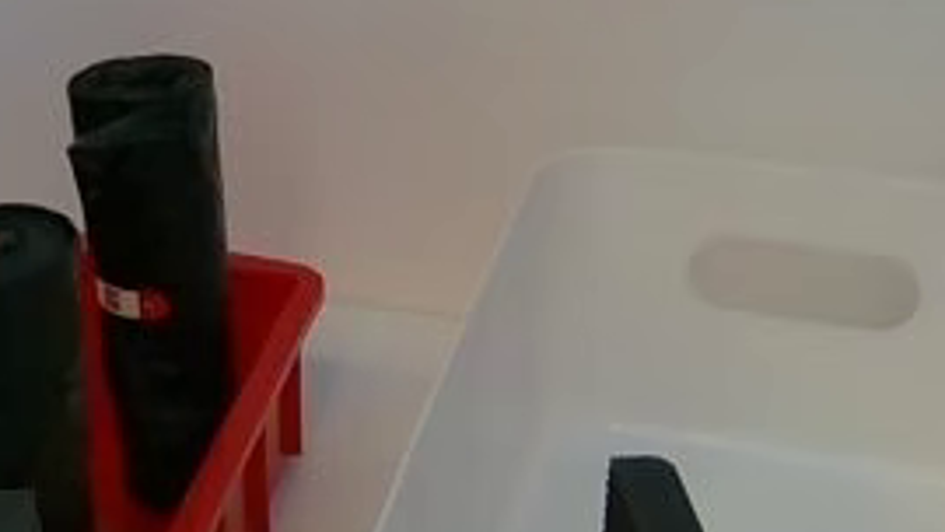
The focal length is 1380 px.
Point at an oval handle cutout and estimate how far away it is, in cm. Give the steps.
Pixel: (761, 278)
Edges: (691, 268), (917, 297)
Size in pixels = √((917 - 691)² + (297 - 268)²) = 228 px
Real size ≈ 7.6 cm
Depth = focal length × real size / size in pixels = 1380 × 7.6 / 228 = 46.0 cm
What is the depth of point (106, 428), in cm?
51.4
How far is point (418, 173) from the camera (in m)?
0.593
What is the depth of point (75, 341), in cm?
34.5
